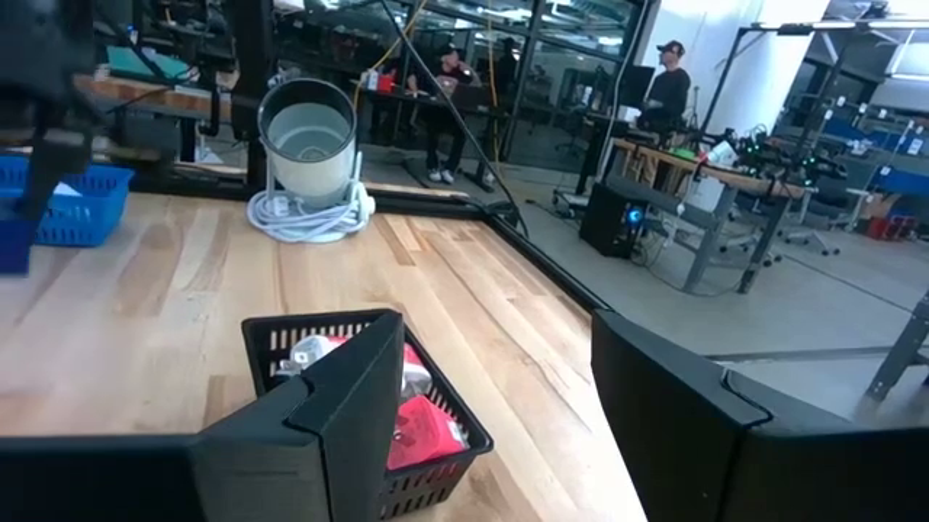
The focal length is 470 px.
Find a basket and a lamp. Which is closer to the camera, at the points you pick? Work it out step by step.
Basket: pixel (421, 485), depth ~ 25.4 cm
Lamp: pixel (311, 212), depth ~ 62.0 cm
Depths: 25.4 < 62.0
Answer: basket
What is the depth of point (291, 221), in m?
0.605
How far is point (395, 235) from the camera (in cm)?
69.5
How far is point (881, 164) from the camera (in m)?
4.274
